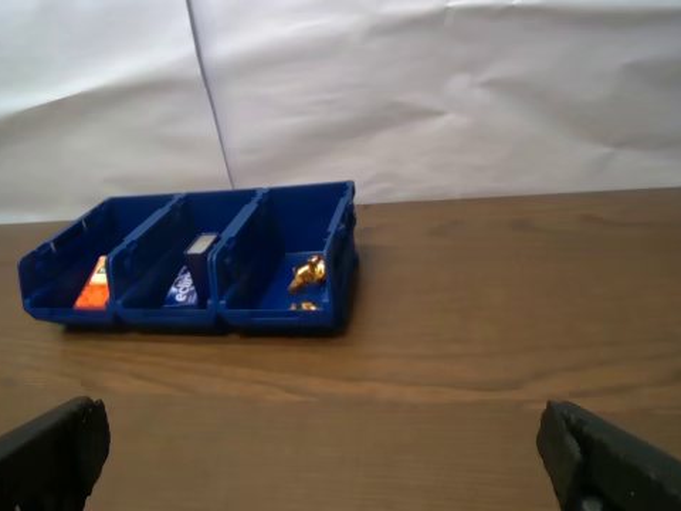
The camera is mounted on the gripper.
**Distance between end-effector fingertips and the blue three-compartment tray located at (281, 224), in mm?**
418

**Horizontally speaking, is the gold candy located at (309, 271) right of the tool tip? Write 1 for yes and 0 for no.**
0

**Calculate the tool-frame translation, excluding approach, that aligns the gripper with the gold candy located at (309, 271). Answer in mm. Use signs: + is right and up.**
(-24, -151)

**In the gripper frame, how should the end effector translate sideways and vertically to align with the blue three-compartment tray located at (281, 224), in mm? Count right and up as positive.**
(-58, -134)

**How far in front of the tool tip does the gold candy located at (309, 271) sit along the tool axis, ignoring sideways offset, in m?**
0.320

